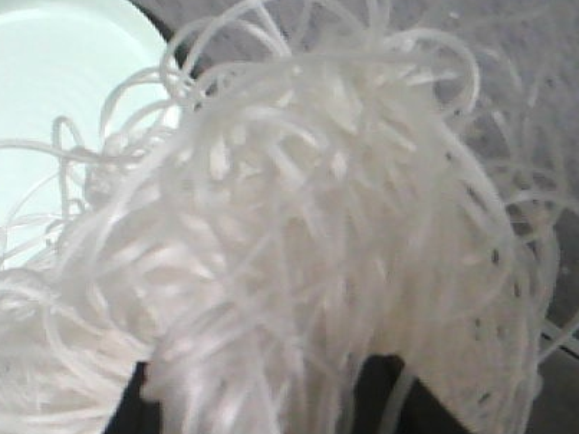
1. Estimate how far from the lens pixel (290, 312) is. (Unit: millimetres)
109mm.
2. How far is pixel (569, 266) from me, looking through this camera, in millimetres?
316mm.
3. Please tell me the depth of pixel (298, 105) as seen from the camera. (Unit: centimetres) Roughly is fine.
14cm.
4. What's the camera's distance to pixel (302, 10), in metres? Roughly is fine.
0.36m.
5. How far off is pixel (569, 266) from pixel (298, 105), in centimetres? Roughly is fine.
21cm.
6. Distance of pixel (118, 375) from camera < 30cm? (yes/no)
Yes.
